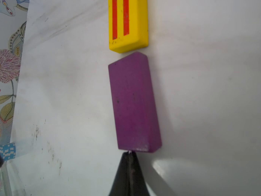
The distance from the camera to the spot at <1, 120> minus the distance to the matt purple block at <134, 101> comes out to 0.309 metres.
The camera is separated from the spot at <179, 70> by 0.076 metres.
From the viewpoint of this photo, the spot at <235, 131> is 0.062 metres away.
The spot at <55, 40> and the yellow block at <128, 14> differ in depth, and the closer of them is the yellow block at <128, 14>.
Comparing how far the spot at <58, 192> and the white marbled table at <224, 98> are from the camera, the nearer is the white marbled table at <224, 98>.
